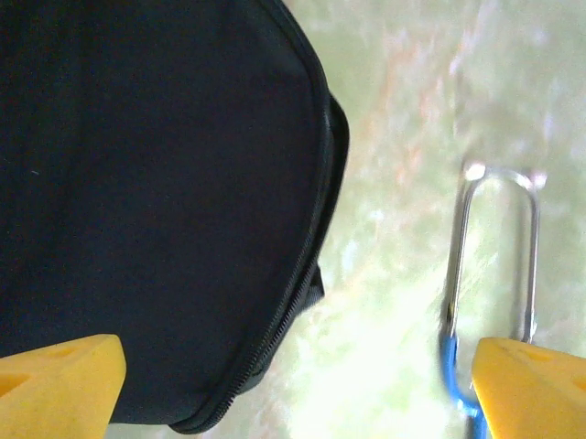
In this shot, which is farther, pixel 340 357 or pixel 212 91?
pixel 340 357

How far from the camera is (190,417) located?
174 millimetres

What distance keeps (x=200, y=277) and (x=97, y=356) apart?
104mm

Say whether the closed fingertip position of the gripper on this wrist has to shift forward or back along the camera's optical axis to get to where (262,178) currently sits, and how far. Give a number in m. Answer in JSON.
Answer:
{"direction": "forward", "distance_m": 0.094}

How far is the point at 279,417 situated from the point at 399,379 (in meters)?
0.089

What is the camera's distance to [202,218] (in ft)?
0.626

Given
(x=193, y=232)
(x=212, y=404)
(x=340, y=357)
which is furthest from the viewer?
(x=340, y=357)

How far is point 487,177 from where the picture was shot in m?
0.270

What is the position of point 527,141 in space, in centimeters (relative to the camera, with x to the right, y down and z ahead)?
(18.2, -6.1, 27.7)

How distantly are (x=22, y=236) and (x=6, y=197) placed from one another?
2.6 cm

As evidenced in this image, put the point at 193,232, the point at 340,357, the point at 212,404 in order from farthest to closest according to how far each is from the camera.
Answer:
the point at 340,357 > the point at 193,232 > the point at 212,404

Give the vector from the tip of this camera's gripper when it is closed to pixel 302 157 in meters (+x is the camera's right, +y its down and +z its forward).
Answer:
(0.004, -0.062, 0.093)

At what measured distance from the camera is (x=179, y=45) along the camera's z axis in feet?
0.655

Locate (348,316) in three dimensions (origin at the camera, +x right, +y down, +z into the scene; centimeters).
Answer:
(3.9, 6.9, 25.5)

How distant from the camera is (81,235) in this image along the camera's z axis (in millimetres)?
196

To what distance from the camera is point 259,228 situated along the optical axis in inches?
7.38

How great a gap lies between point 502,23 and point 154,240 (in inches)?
11.89

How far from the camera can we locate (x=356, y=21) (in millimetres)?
265

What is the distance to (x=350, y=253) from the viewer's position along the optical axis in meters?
0.257

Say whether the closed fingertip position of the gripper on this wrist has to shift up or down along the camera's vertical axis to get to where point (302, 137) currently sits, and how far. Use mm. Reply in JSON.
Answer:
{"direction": "up", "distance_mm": 73}

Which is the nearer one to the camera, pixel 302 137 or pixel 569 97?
pixel 302 137

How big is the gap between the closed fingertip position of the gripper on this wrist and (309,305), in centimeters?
15.5

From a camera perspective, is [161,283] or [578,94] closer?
[161,283]

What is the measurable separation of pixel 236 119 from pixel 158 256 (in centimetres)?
8.4

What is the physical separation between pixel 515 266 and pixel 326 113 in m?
0.196

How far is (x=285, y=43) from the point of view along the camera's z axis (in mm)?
192

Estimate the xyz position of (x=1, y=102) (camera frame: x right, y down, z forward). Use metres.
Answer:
(-0.165, -0.066, 0.202)
